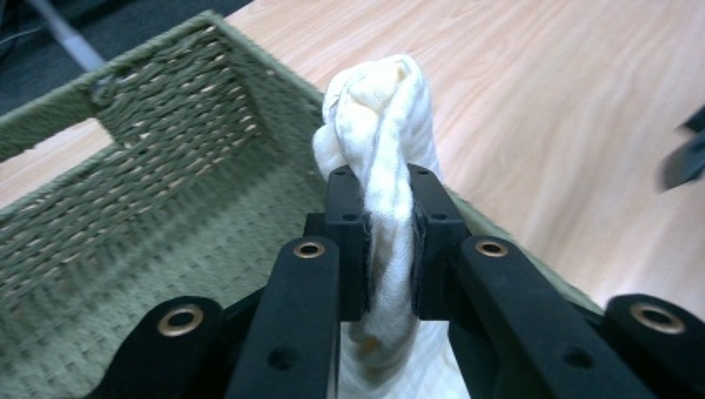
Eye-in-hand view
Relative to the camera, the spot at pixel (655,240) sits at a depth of 264 millimetres.
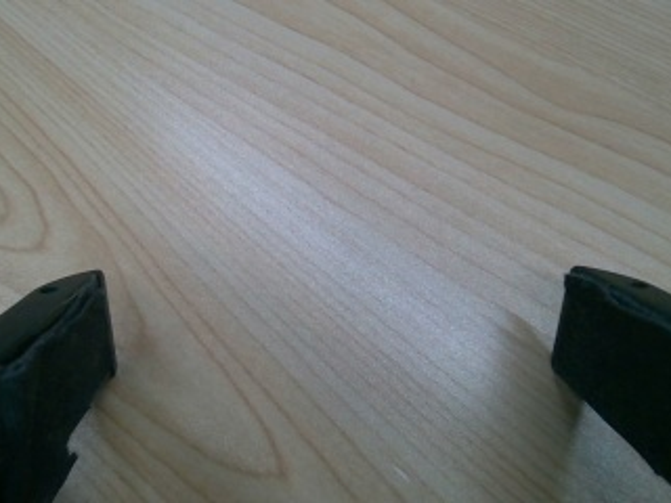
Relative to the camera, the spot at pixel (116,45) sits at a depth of 133 millimetres.
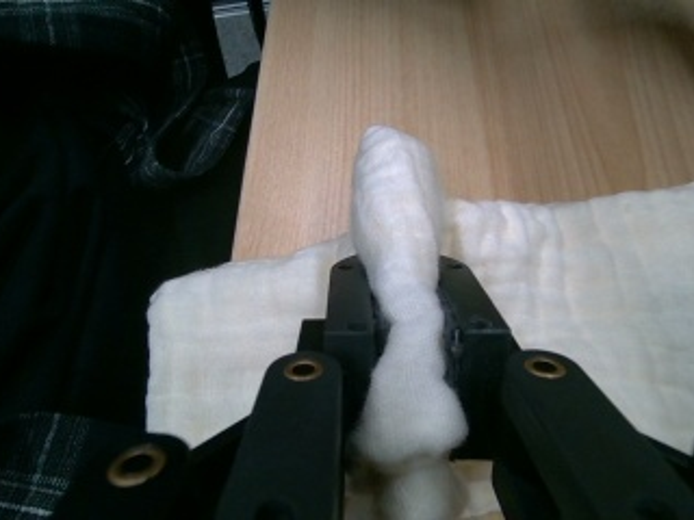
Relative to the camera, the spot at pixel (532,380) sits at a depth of 64 millimetres.
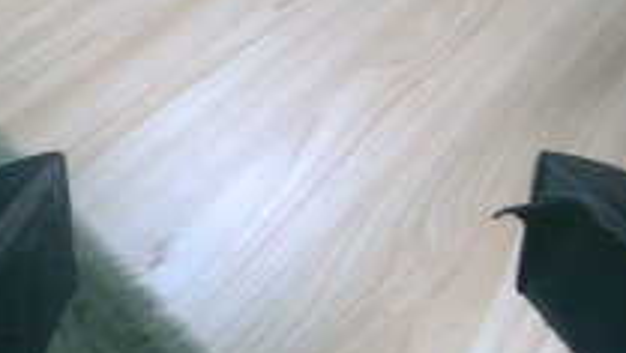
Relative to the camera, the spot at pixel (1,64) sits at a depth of 311 millimetres.
